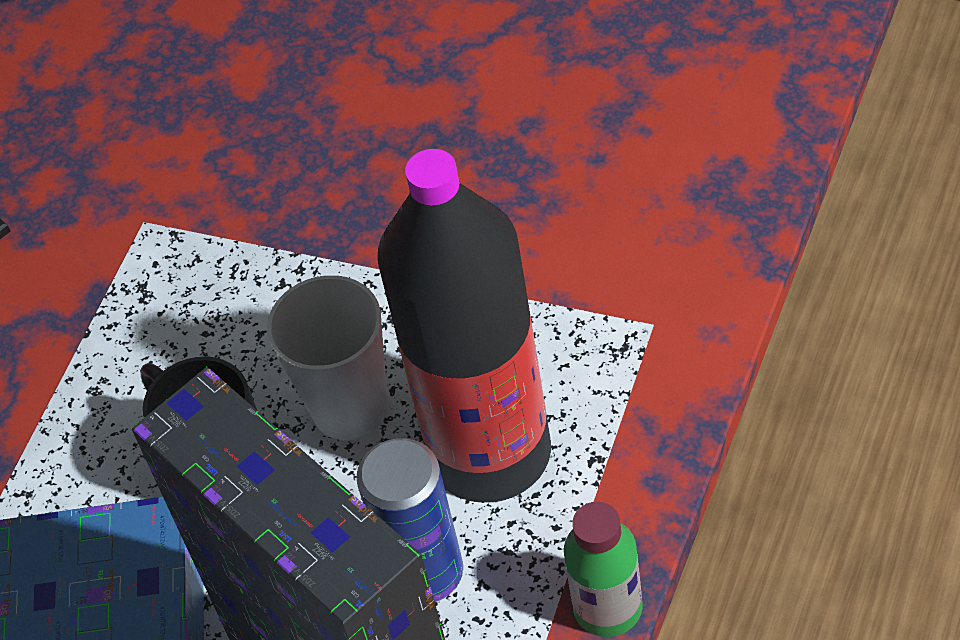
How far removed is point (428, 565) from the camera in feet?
4.46

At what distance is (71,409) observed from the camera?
1.53 meters

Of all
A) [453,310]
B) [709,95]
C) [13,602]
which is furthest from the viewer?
[709,95]

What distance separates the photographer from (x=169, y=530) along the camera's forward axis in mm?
1394

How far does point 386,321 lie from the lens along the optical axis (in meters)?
1.54

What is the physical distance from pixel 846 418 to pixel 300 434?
3.075 feet

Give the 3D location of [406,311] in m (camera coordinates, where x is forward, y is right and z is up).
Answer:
(1.276, -0.045, 0.005)

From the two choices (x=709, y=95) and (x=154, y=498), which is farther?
(x=709, y=95)

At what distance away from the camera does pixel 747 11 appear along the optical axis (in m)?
1.69

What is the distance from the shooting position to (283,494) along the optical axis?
1.10 metres

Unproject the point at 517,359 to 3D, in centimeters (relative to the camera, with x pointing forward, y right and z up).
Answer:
(133.1, 2.4, -2.5)

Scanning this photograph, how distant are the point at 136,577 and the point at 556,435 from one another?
31.0cm

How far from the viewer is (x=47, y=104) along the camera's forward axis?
5.634 feet

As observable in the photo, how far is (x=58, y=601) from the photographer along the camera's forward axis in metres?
1.37

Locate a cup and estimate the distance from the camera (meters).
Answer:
[328,337], 1.481 meters

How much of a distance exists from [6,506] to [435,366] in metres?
0.37

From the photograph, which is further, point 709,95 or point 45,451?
point 709,95

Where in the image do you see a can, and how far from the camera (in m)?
[414, 506], 1.298 m

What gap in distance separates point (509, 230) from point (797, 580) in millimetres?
993
